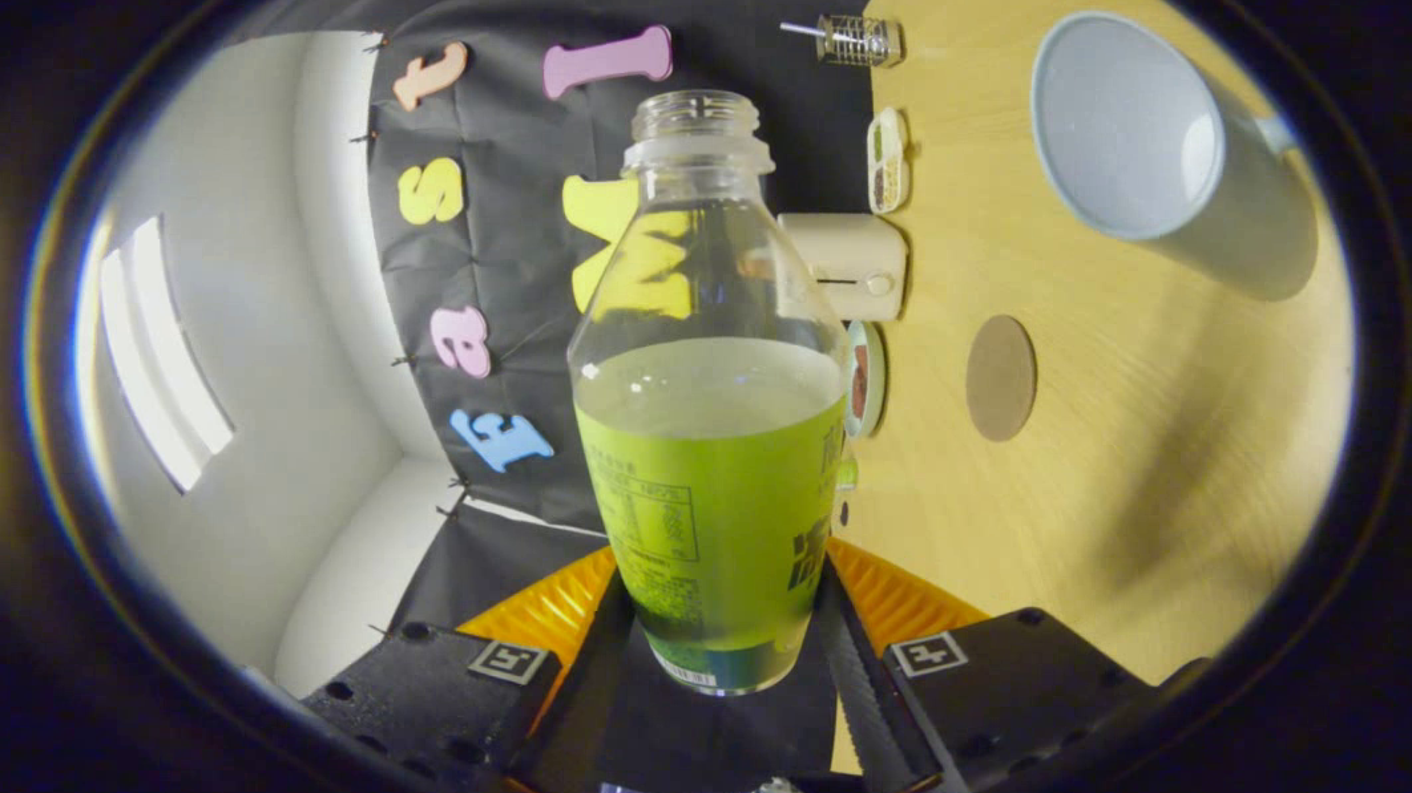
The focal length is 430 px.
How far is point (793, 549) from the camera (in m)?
0.09
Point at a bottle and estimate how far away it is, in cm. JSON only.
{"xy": [709, 344], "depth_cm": 7.6}
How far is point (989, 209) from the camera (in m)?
0.32
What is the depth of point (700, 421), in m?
0.07
